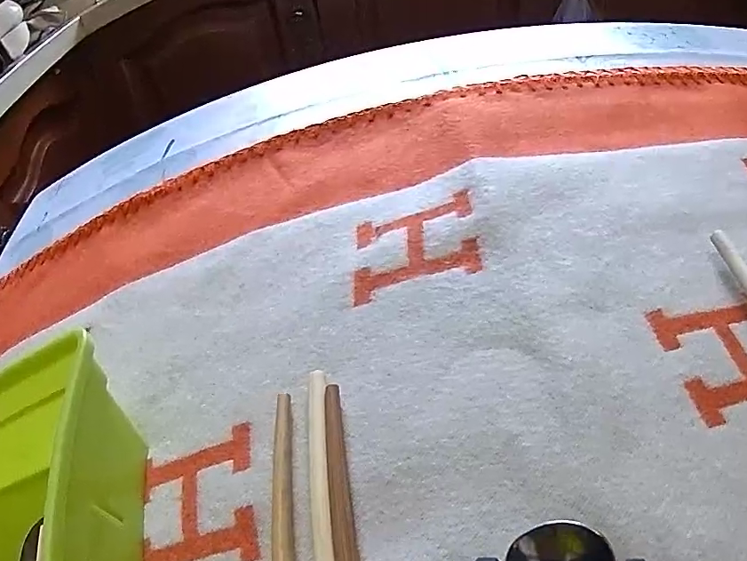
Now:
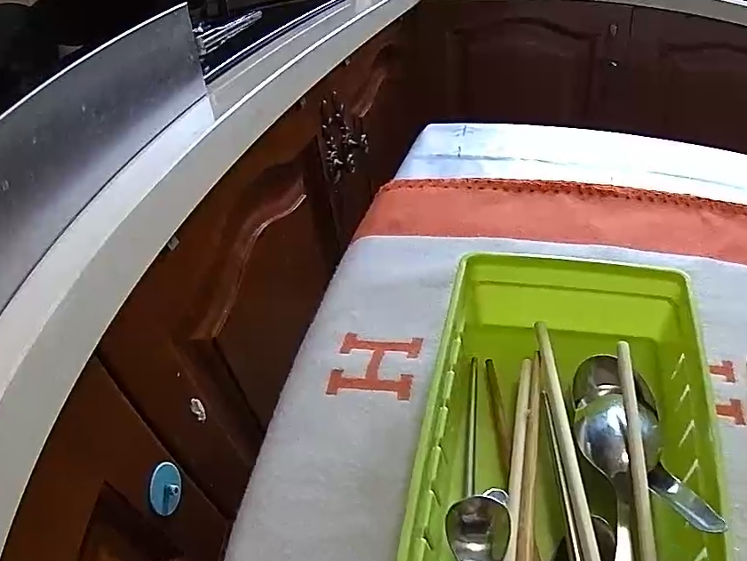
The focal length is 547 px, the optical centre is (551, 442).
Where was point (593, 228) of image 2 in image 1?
[112, 267]
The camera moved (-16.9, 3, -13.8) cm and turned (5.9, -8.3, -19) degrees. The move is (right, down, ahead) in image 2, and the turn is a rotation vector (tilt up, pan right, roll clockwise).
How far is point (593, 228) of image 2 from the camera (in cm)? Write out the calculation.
In image 1: (112, 267)
Lens distortion: too large to triangulate
Depth by eye ~ 36.1 cm
